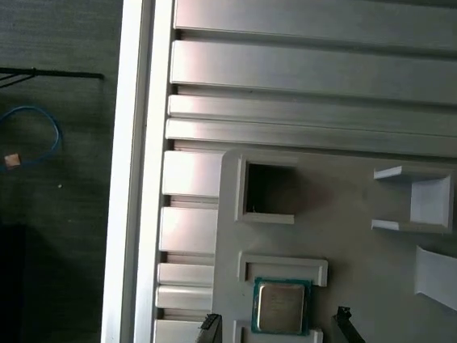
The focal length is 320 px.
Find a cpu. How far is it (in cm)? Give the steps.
Location: (280, 306)
Edge pixels: (280, 334), (283, 278)
Span in the image = sqrt((283 - 280)**2 + (334 - 278)**2) = 56 px
Actual span ~ 3.6 cm
Distance = focal length * actual span / span in the image = 320 * 3.6 / 56 = 20.6 cm
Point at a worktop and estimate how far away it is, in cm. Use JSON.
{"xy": [324, 78], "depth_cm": 23.0}
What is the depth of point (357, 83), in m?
0.231
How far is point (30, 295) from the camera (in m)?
1.053
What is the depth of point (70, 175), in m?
1.066
